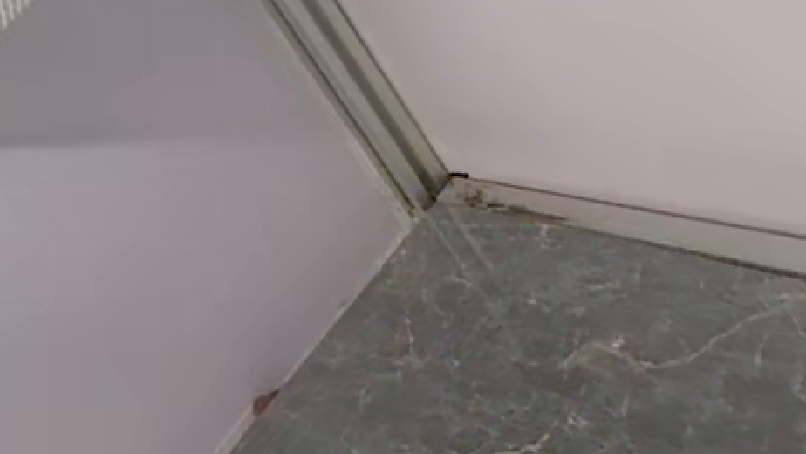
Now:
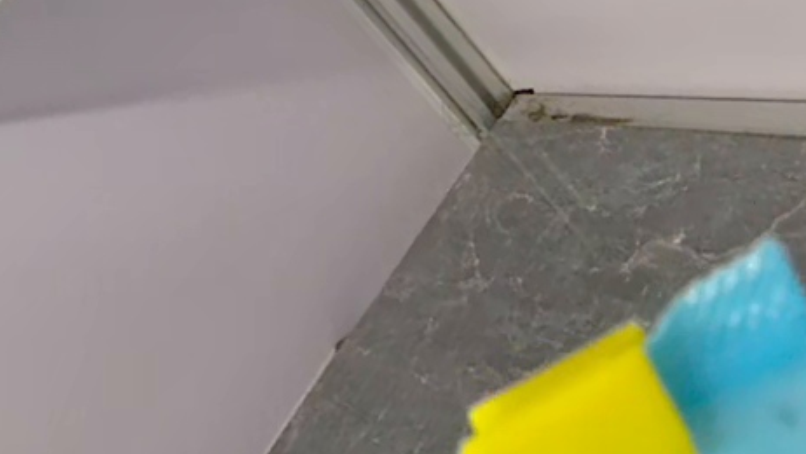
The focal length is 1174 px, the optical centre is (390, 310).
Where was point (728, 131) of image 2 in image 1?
[665, 245]
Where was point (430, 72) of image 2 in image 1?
[371, 145]
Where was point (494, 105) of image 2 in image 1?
[430, 185]
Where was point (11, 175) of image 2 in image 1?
out of view
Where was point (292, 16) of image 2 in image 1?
[246, 76]
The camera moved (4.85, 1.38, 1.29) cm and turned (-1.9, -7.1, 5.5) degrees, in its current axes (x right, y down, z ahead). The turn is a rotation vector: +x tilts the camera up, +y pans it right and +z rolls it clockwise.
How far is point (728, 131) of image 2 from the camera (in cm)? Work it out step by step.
Match in image 1: (665, 245)
Lens distortion: small, but non-square pixels can throw off triangulation
Depth by eye: about 59.2 cm
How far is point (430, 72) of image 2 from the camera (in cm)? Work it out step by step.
Match in image 1: (371, 145)
Lens distortion: small, but non-square pixels can throw off triangulation
Depth by eye: about 77.1 cm
